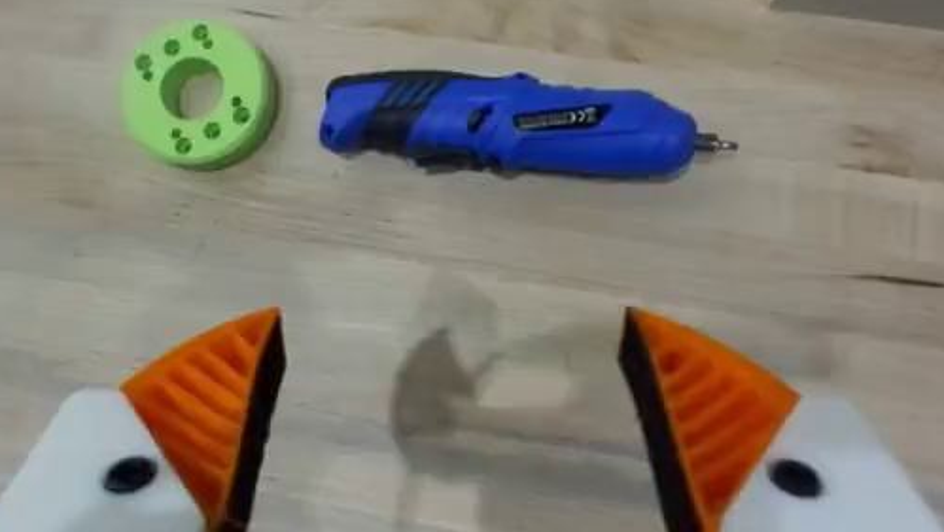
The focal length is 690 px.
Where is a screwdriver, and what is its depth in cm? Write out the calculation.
Position in the image: (506, 124)
Endpoints: (526, 174), (530, 75)
Span in the image = sqrt((530 - 526)^2 + (174 - 75)^2) = 99 px
Real span ≈ 5.2 cm
Depth = focal length * real span / span in the image = 690 * 5.2 / 99 = 36.2 cm
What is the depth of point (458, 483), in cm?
39.0
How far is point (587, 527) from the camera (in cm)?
38.2
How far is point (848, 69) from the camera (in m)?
0.39
